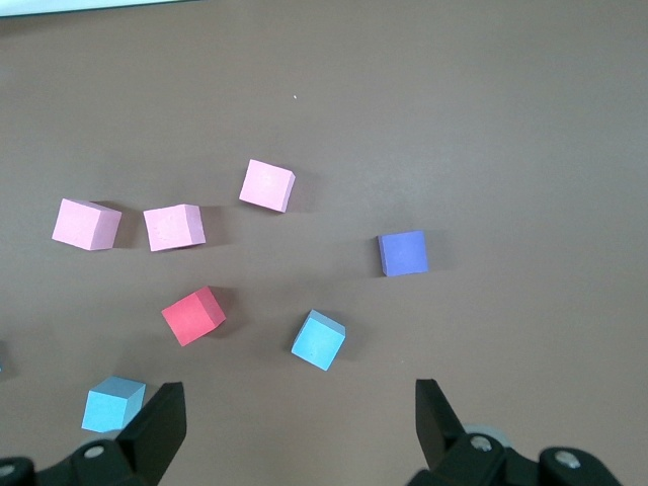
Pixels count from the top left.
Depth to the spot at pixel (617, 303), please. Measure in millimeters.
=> 612mm
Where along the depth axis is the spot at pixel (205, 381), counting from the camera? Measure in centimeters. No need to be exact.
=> 64cm
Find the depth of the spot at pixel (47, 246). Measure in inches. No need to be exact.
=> 25in
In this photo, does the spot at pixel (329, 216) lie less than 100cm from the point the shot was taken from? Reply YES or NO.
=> YES
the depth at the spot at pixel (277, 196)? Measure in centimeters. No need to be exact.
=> 56cm
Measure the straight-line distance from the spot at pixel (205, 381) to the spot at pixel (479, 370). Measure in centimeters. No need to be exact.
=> 44cm
